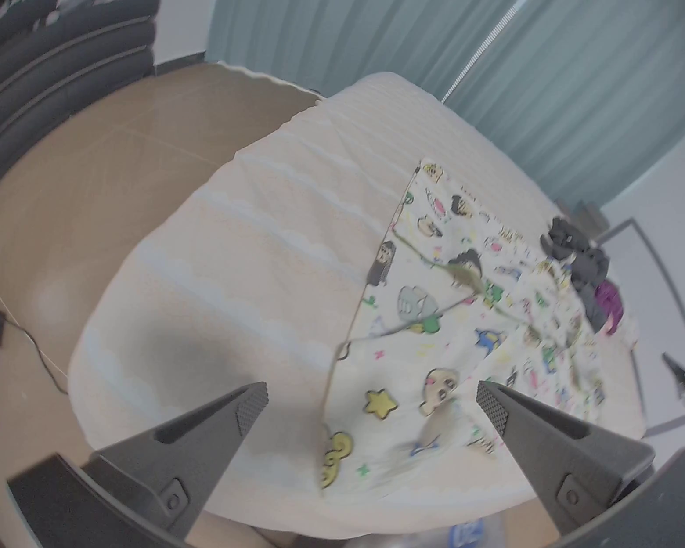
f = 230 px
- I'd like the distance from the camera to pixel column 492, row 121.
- 42.6 in
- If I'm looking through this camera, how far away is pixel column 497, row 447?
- 5.9 in
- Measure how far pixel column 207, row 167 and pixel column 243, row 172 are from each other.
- 26.6 in
